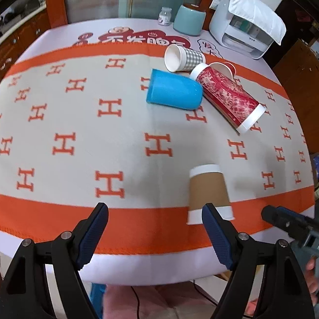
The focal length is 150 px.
The H-patterned cloth located at (63, 147) and the blue cup located at (174, 92) sit about 23.5 cm from each other.
The camera is separated from pixel (278, 154) by 34.6 cm.
A straight line from the smaller red cup located at (223, 69) to the checked cup located at (184, 60) would be 10.4 cm long.
The brown paper cup located at (208, 193) and the tall red cup located at (227, 97) are 20.6 cm apart.
Of the brown paper cup located at (208, 193) and the H-patterned cloth located at (63, 147), the more distant from the viewpoint is the H-patterned cloth.
Pixel (278, 154) and pixel (132, 169) are 41.0 cm apart.
The nearer to the camera, of the smaller red cup located at (223, 69) and pixel (132, 169), is pixel (132, 169).
